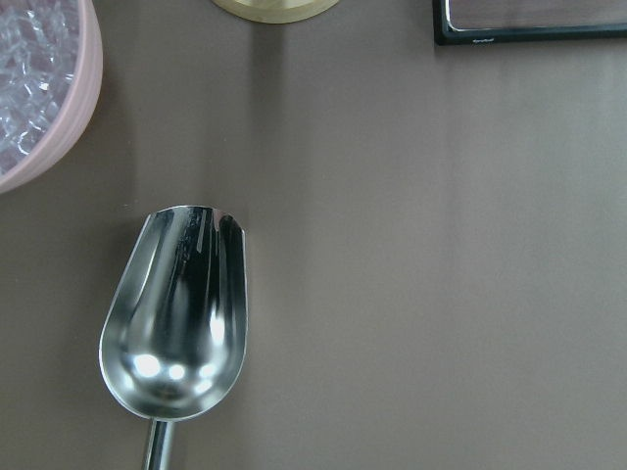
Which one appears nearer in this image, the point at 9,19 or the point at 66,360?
the point at 9,19

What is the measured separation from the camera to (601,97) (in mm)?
354

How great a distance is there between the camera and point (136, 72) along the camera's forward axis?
1.119ft

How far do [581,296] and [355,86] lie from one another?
0.797 ft

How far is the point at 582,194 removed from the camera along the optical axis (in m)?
0.356

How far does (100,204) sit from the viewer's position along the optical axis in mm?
343

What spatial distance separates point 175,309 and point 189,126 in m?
0.137

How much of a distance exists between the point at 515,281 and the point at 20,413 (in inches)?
15.60

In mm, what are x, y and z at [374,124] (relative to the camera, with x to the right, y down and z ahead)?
(46, -84, 349)

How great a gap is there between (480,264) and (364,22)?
0.208 meters

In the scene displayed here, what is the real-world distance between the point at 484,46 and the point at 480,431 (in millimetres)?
302

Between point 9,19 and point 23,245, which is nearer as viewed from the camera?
point 9,19

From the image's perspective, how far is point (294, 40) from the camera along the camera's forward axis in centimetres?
34.5

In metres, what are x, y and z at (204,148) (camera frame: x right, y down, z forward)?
(-0.084, -0.065, 0.344)

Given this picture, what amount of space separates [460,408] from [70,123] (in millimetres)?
339

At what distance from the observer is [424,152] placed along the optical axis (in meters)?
0.351

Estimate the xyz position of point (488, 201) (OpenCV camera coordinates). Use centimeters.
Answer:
(13.5, -2.5, 35.3)

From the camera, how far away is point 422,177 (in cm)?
35.1

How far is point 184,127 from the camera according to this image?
1.127 feet

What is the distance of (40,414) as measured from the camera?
13.59 inches
